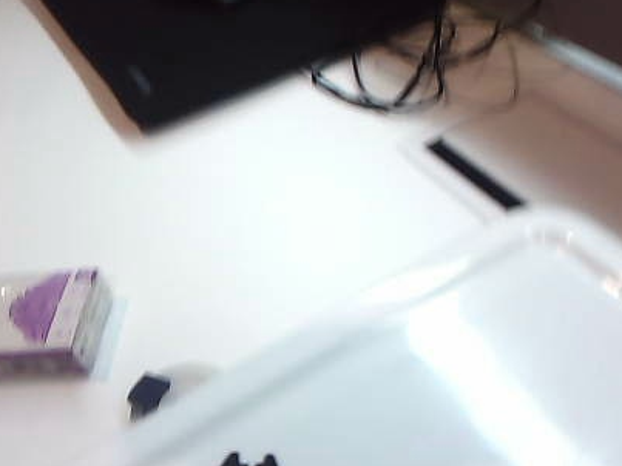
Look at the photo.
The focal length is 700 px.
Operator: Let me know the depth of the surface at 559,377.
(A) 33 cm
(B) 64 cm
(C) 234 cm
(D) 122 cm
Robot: (A)
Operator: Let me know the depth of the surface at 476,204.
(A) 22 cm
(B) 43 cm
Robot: (B)
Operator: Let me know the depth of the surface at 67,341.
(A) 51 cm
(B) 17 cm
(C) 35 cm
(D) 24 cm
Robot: (C)
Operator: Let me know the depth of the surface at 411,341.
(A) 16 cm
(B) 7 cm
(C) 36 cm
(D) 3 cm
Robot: (C)
